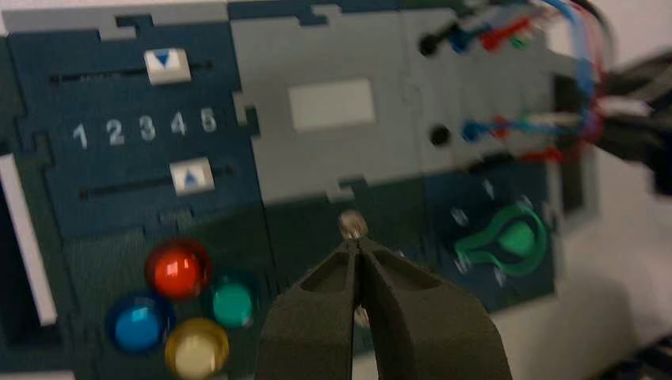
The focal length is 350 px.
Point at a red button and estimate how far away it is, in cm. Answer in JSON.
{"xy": [178, 268], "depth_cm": 17.4}
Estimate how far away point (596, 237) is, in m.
0.334
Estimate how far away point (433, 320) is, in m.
0.075
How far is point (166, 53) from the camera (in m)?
0.171
